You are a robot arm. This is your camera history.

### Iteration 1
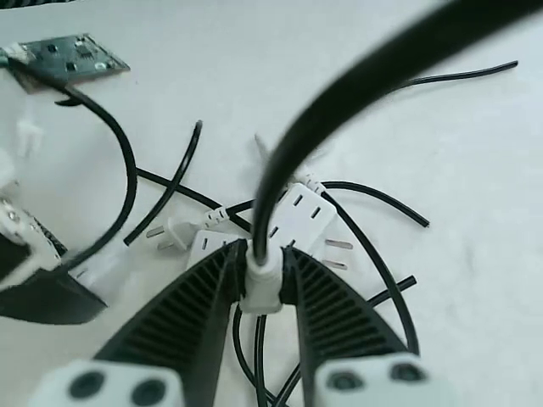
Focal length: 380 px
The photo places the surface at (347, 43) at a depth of 0.305 m.

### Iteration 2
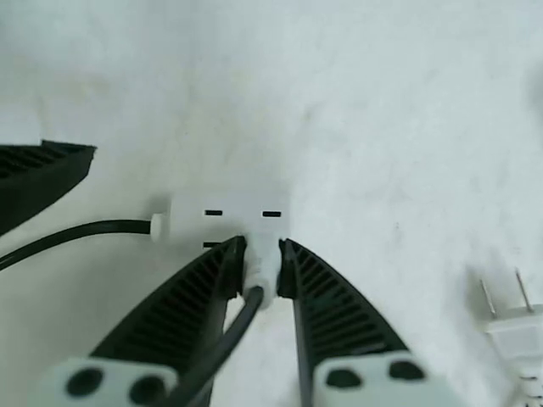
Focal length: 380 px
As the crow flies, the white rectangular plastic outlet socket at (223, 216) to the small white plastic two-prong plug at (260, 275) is 0.030 m.
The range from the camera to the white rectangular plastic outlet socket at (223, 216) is 0.140 m.

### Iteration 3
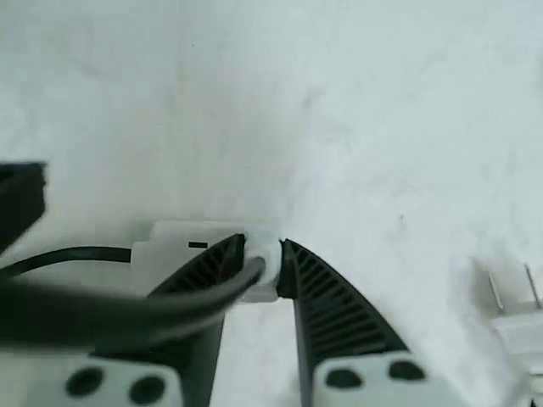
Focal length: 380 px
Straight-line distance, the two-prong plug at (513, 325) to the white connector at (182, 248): 0.126 m.
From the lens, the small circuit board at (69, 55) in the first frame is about 0.363 m away.
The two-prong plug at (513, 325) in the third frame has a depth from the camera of 0.142 m.
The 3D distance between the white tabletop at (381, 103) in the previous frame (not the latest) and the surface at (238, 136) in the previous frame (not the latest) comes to 0.059 m.
